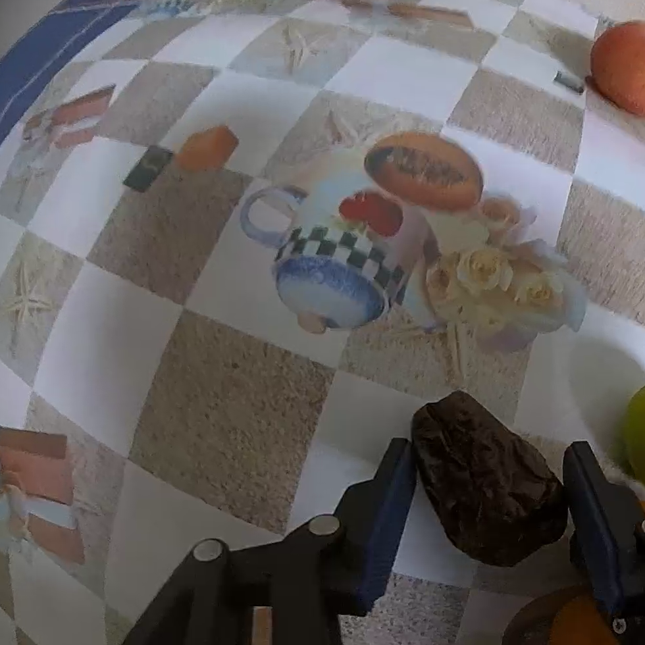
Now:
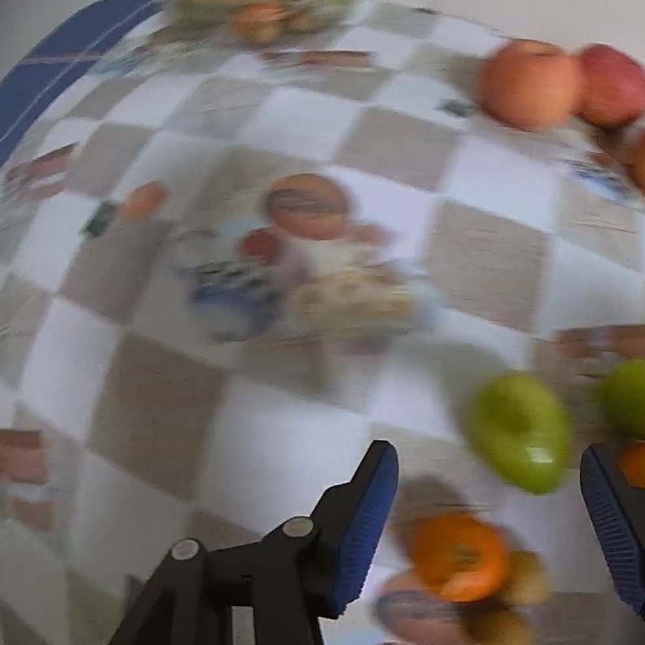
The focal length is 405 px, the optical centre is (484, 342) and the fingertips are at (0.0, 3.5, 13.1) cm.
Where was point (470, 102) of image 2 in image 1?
[577, 78]
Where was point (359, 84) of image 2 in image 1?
[463, 43]
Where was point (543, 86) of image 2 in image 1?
out of view
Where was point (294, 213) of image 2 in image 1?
[411, 176]
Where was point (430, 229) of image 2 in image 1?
[566, 211]
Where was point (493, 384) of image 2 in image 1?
[643, 389]
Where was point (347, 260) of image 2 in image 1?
[480, 237]
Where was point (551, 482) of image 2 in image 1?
out of view
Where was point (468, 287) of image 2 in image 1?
[606, 280]
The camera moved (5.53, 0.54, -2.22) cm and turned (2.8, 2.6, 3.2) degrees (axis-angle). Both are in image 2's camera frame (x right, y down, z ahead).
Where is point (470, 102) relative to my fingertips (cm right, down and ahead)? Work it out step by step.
Match in image 1: (577, 78)
Lens distortion: too large to triangulate
Depth: about 26.2 cm
Right of the camera: about -1.1 cm
Down from the camera: about -17.8 cm
Offset = (right, down, depth) - fingertips = (-1.1, -17.8, 26.2) - (0.0, 3.5, 13.1) = (-1.1, -21.3, 13.1) cm
Between the fingers? no
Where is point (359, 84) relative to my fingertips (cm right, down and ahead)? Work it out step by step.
Match in image 1: (463, 43)
Lens distortion: too large to triangulate
Depth: about 23.5 cm
Right of the camera: about -8.9 cm
Down from the camera: about -18.3 cm
Offset = (right, down, depth) - fingertips = (-8.9, -18.3, 23.5) - (0.0, 3.5, 13.1) = (-8.9, -21.8, 10.4) cm
Between the fingers? no
